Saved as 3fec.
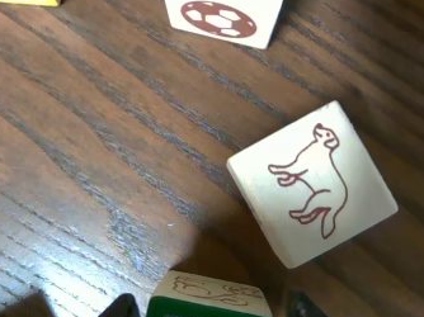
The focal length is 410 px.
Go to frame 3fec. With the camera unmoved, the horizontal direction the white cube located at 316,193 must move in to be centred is left.
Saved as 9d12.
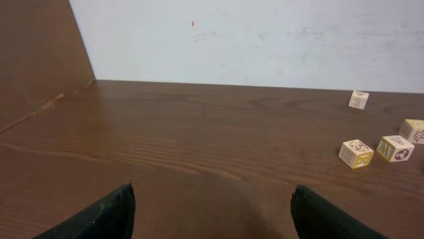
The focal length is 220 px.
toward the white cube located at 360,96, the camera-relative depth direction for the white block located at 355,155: farther
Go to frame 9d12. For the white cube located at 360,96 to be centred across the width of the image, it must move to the left.
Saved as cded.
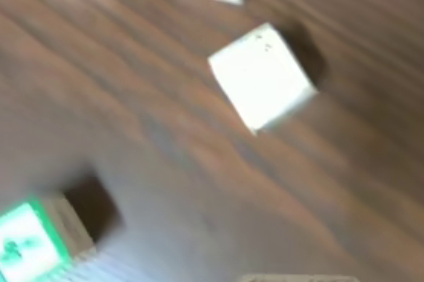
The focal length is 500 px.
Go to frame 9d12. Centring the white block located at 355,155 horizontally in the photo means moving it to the left.
